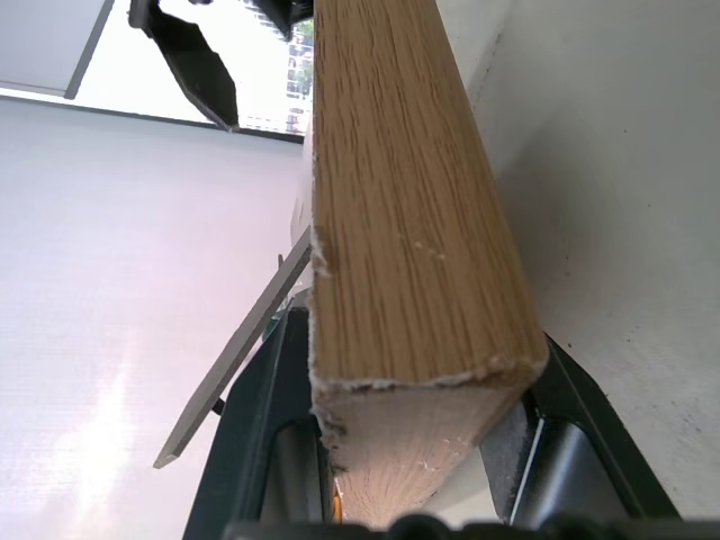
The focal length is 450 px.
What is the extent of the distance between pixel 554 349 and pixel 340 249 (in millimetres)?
47

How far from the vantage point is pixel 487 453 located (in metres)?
0.079

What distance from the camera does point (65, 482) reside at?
0.656 meters

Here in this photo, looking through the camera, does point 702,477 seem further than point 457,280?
Yes

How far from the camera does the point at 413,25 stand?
9.1cm

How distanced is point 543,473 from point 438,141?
0.055 m

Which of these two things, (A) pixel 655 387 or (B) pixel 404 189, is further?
(A) pixel 655 387

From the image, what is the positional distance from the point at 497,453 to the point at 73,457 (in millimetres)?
799

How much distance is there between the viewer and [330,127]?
0.072 metres

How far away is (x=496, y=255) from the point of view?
0.063 metres

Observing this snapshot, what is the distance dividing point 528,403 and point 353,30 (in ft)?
0.245

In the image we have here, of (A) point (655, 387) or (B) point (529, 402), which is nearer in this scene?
(B) point (529, 402)

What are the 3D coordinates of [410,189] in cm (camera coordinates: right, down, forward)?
(0.8, -1.2, 6.7)

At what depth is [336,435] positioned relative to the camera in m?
0.063

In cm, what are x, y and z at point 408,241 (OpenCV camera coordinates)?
(0.7, -0.4, 6.3)

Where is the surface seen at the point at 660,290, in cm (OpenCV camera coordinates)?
(6.9, 0.4, 10.1)

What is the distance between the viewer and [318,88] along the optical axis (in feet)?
0.254

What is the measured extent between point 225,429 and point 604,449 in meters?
0.053

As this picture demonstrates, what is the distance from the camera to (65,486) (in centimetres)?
65.3

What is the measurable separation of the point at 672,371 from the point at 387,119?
83 millimetres

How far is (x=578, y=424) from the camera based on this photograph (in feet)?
0.205
